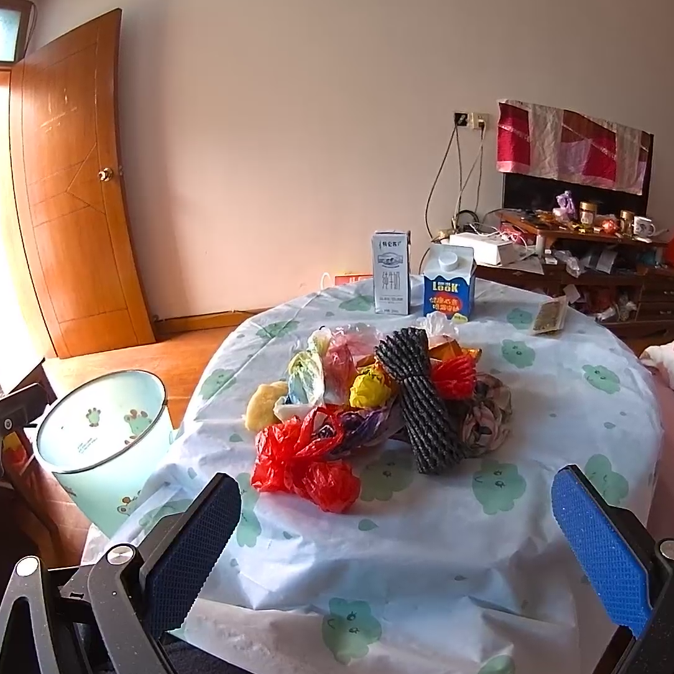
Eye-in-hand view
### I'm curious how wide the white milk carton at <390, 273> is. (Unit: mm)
58 mm

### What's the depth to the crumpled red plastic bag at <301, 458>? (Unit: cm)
Approximately 26.7 cm.

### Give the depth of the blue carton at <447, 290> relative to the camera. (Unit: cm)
About 57.9 cm.

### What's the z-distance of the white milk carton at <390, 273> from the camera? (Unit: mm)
It's about 586 mm away.

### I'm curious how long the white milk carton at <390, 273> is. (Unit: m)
Around 0.133 m, longest side.

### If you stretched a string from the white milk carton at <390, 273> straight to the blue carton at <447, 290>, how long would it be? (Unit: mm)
Roughly 92 mm in a straight line.

